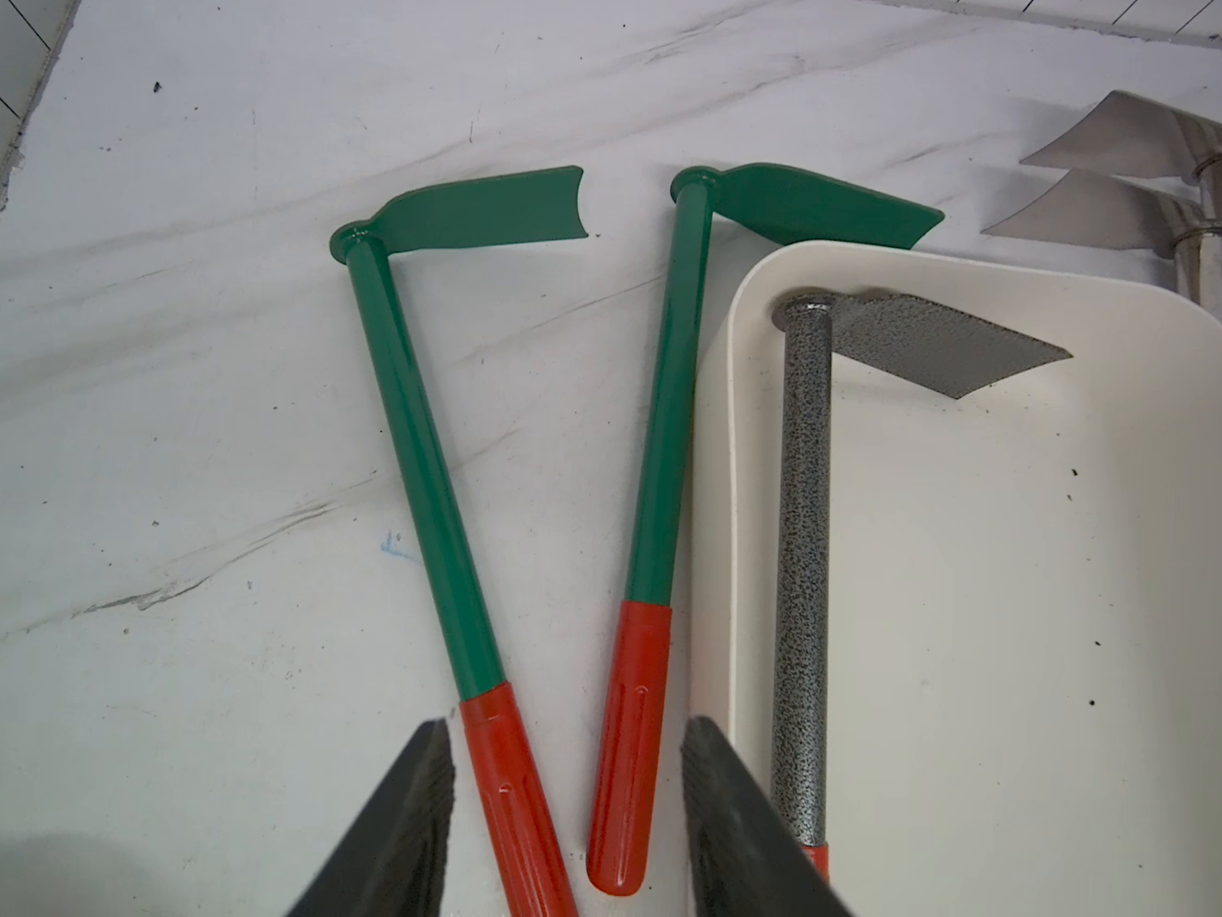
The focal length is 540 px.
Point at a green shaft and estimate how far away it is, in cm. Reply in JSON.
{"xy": [415, 436], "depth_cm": 26.2}
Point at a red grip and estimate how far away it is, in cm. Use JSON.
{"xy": [517, 813], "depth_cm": 22.4}
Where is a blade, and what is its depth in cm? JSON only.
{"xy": [1143, 138], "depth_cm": 35.4}
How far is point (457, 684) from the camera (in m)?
0.24
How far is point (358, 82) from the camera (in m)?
0.34
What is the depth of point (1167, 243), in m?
0.35
